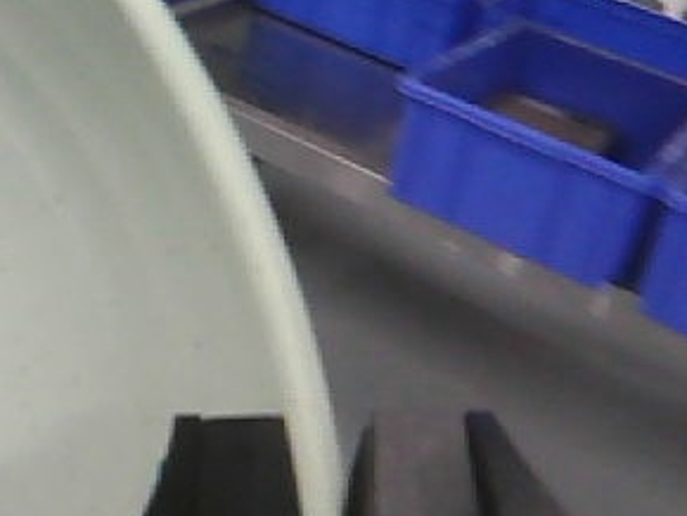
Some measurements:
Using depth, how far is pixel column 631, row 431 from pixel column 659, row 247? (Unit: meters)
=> About 0.485m
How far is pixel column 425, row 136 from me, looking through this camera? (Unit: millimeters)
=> About 1570mm
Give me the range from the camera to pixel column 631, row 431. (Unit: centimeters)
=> About 184.6cm
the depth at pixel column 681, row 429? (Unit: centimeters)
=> About 185.5cm
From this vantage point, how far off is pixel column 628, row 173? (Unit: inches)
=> About 55.7in
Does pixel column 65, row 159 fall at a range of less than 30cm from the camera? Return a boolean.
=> True
